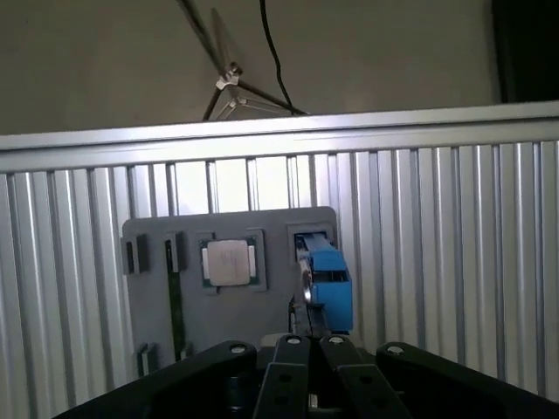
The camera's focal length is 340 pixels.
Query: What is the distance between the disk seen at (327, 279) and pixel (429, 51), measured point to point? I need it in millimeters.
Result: 1179 millimeters
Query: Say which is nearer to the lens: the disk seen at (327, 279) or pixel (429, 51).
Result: the disk seen at (327, 279)
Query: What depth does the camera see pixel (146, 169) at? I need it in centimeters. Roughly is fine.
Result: 33 centimeters
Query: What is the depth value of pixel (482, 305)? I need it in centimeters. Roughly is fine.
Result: 34 centimeters
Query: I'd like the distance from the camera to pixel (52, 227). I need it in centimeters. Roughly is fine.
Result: 34 centimeters
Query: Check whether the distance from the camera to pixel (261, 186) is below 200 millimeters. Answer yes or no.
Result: no
